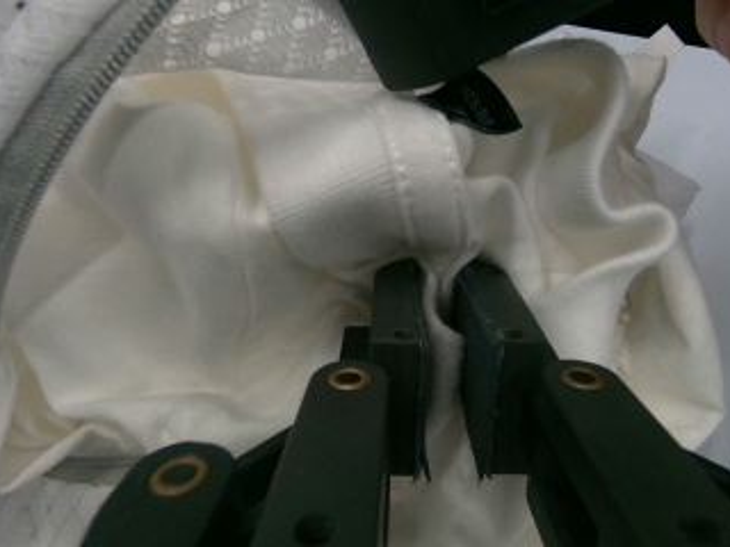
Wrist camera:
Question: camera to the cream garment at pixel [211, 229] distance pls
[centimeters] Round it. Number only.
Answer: 10

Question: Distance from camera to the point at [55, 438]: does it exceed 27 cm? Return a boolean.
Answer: false

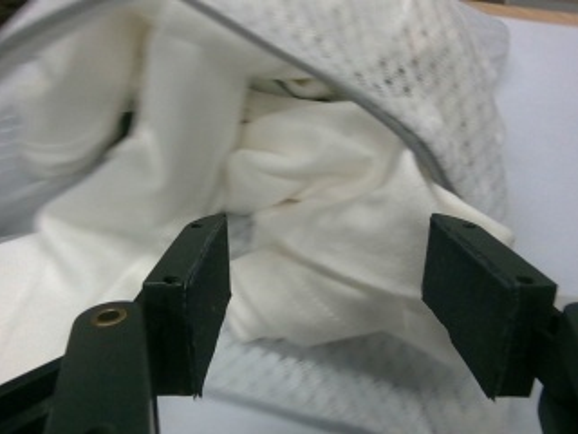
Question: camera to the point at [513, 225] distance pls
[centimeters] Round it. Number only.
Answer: 17

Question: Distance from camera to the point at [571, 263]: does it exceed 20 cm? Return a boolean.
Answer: false

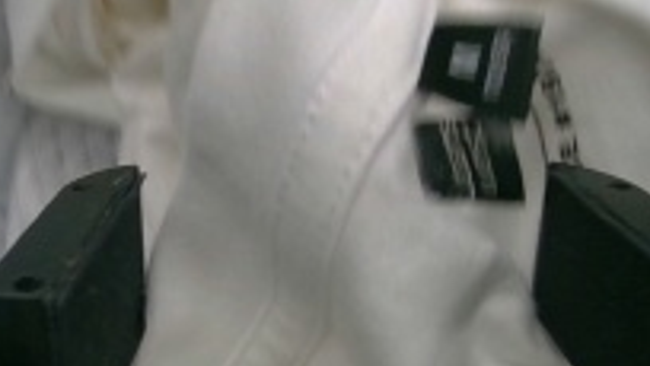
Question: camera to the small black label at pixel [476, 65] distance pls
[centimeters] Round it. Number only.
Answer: 10

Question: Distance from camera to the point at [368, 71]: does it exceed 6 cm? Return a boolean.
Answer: true

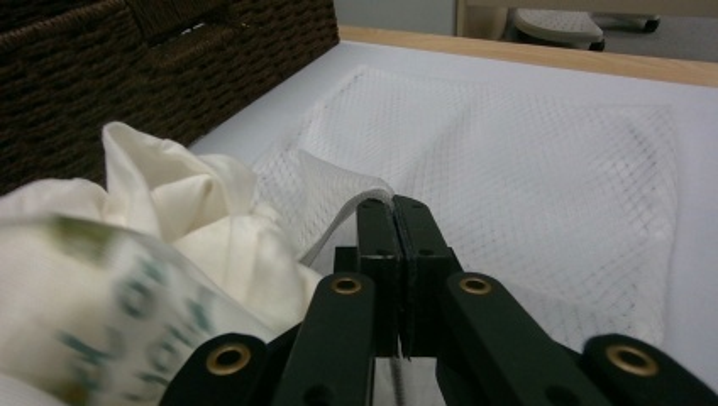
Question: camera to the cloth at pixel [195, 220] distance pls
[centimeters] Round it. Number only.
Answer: 16

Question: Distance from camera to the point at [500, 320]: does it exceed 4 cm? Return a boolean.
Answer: true

